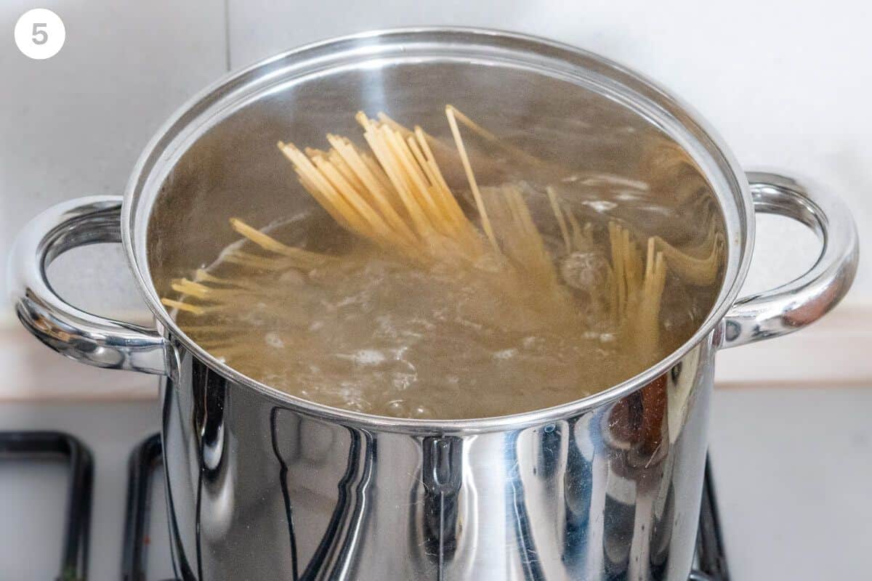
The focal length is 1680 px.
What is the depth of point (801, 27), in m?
0.779
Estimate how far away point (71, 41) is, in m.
0.763
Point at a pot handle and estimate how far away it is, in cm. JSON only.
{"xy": [812, 283], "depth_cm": 63.9}
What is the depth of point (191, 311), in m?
0.713
